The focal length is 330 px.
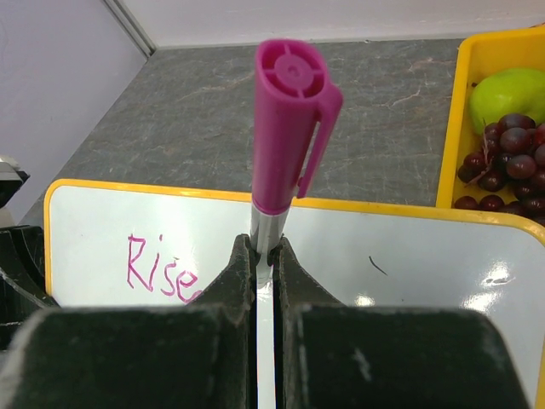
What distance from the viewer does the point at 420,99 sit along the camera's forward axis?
1.394 ft

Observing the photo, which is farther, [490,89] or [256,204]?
[490,89]

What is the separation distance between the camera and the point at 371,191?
0.38 metres

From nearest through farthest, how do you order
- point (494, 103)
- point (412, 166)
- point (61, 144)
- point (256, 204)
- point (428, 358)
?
point (428, 358) → point (256, 204) → point (494, 103) → point (412, 166) → point (61, 144)

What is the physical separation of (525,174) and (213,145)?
0.40 m

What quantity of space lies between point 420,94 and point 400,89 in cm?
2.9

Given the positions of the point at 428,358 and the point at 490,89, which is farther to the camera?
the point at 490,89

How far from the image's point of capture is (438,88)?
423mm

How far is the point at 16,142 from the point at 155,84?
29.3cm

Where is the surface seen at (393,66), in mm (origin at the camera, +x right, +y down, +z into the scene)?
(175, -196, 470)

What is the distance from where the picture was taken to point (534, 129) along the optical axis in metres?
0.28

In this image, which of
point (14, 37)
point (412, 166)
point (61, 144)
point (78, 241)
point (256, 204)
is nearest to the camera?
point (256, 204)

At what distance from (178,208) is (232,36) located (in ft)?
1.88

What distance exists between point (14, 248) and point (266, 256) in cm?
27.3

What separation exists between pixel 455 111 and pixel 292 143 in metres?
0.33

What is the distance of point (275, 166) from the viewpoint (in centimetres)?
7.2

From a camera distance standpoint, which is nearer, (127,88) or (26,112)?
(26,112)

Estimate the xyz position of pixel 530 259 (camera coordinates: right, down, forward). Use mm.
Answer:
(117, 25, 149)

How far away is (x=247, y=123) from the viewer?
523 mm

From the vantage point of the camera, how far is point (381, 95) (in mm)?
452

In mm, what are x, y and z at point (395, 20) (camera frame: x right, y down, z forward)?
(192, -283, 507)

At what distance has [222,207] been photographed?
0.698 feet

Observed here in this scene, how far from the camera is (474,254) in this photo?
0.16 metres
